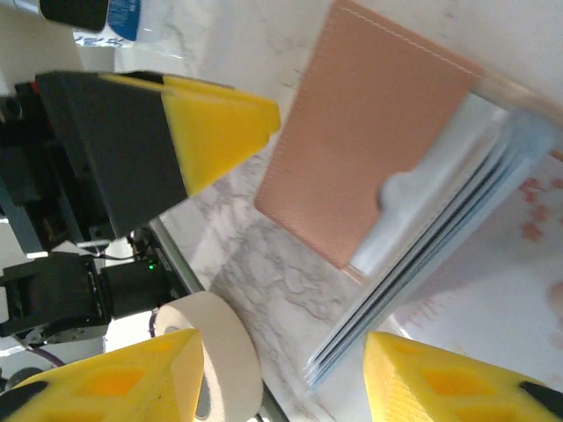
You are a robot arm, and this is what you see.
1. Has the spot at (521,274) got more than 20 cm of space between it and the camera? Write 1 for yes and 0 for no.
0
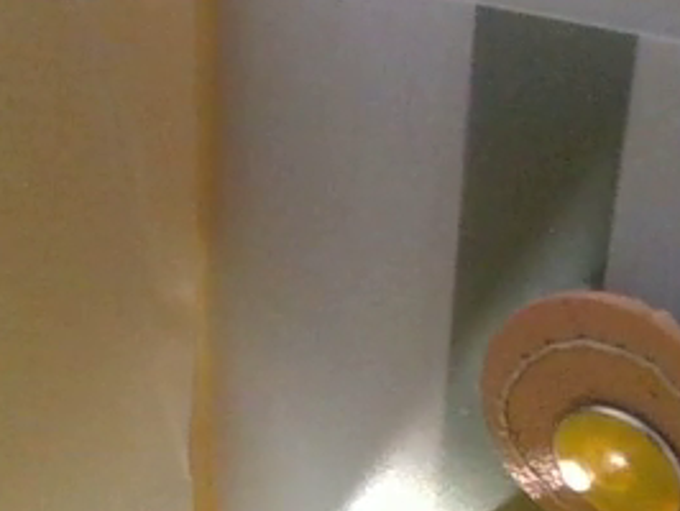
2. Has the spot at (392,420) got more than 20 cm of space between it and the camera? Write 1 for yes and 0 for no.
0
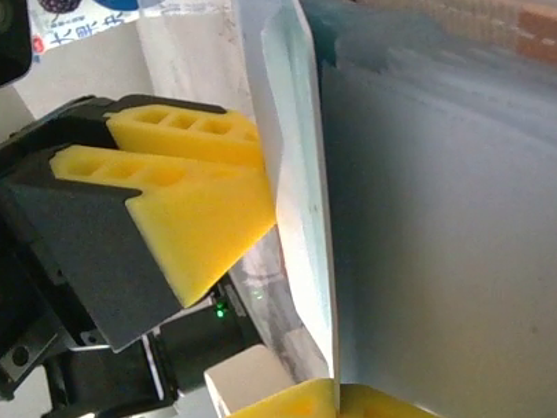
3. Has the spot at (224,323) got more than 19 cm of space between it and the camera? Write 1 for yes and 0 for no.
1
